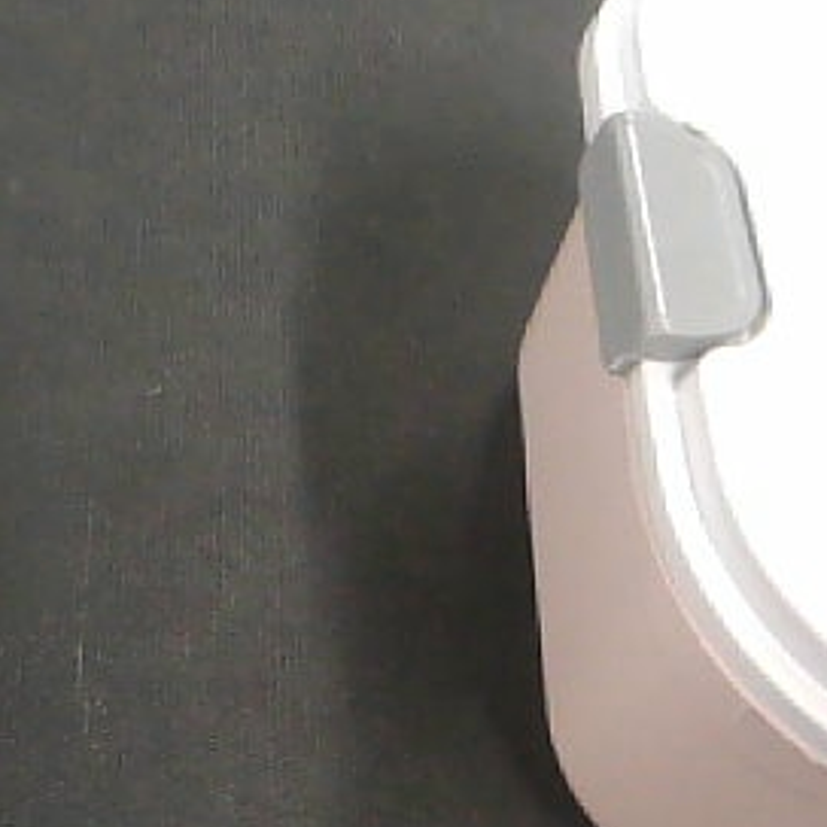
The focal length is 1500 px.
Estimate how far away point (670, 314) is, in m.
0.309
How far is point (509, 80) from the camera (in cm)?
59.8
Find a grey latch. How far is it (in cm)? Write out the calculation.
Pixel: (670, 238)
Endpoints: (588, 249), (746, 219)
Size in the image = √((746 - 588)² + (249 - 219)²) = 161 px
Real size ≈ 3.6 cm
Distance from the camera = focal length × real size / size in the image = 1500 × 3.6 / 161 = 33.5 cm
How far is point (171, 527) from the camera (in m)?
0.441
